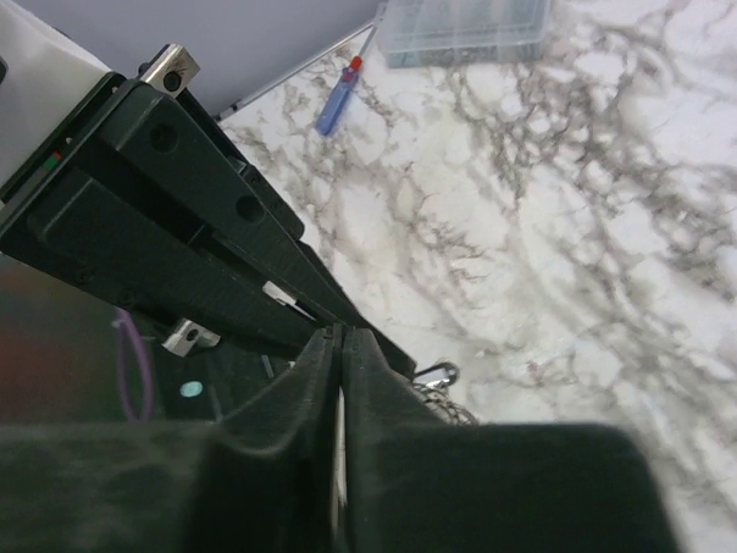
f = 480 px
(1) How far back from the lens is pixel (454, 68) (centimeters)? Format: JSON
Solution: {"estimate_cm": 59.4}
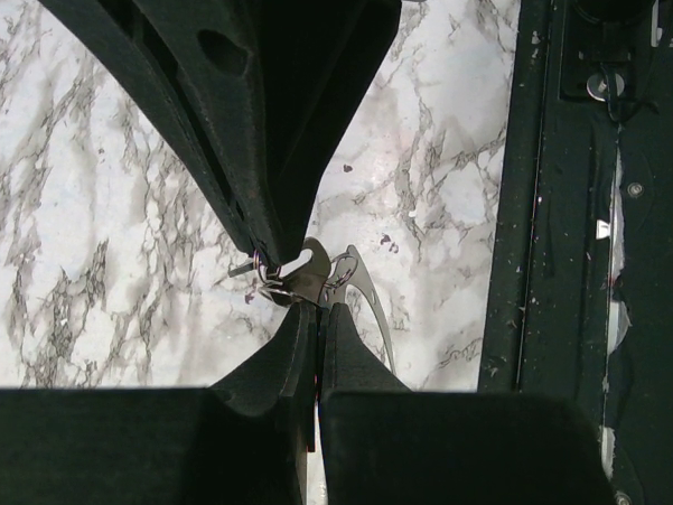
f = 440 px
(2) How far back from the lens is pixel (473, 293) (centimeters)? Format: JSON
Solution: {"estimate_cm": 36.7}
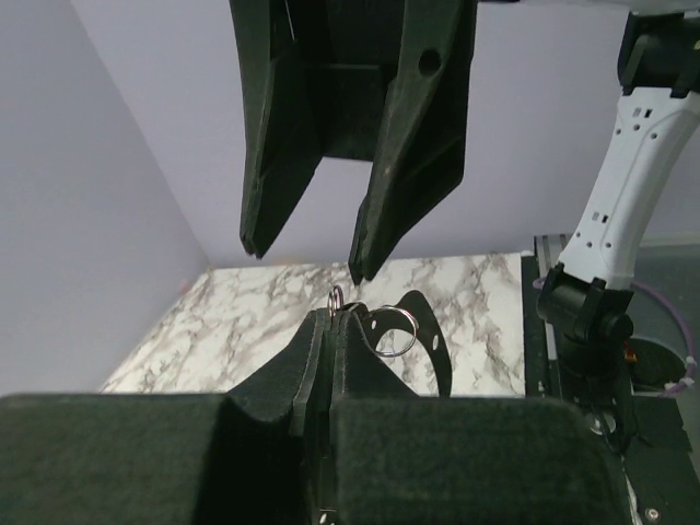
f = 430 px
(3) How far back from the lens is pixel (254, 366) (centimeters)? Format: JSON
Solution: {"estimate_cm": 70.4}
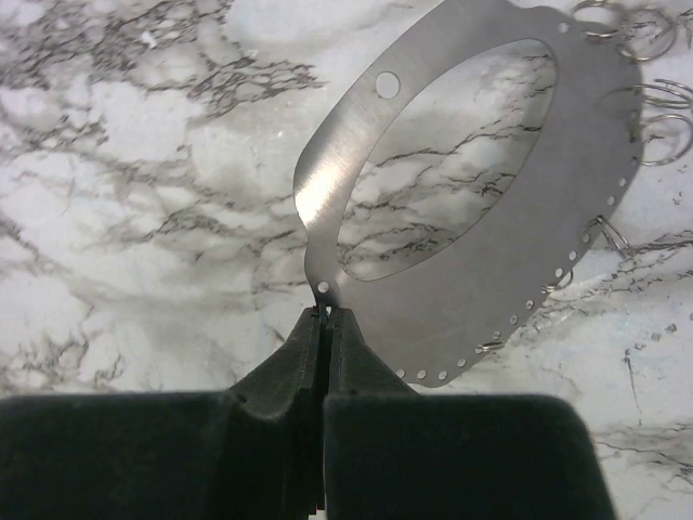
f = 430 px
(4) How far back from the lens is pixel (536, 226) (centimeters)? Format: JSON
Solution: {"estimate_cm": 19.3}
